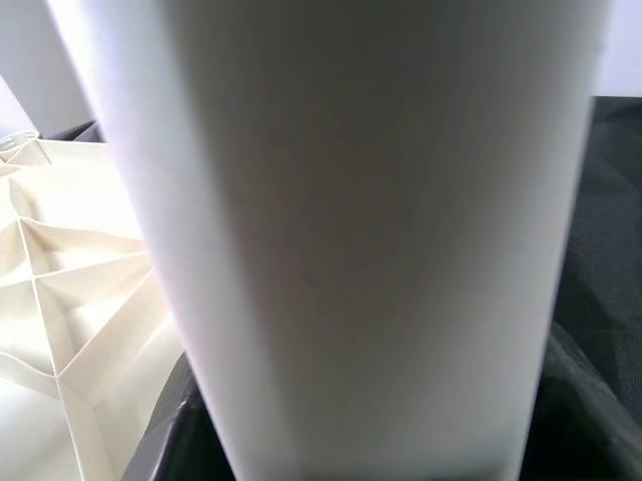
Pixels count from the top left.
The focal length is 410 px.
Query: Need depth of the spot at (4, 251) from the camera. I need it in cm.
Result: Roughly 26.7cm from the viewpoint.
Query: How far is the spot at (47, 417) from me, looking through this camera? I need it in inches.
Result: 6.8in.
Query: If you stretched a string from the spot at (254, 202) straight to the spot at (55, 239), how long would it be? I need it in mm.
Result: Approximately 279mm.
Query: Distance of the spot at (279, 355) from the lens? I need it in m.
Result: 0.053m, roughly.
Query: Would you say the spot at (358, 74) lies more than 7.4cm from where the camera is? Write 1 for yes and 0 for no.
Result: 0
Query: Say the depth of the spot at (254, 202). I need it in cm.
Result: 4.6cm.
